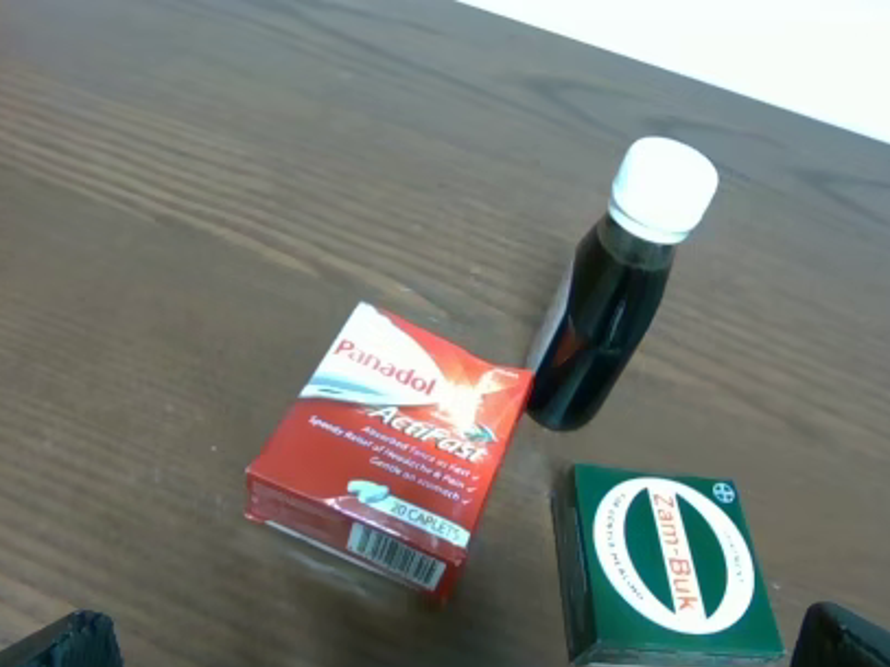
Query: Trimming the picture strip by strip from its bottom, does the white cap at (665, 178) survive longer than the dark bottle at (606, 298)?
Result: yes
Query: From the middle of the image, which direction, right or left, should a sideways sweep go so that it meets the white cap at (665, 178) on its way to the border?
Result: right
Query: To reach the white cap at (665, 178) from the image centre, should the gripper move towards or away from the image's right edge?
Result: towards
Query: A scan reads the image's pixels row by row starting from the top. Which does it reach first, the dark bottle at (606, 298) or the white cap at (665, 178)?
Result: the white cap
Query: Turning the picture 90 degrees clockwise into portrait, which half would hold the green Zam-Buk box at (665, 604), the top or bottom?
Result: bottom
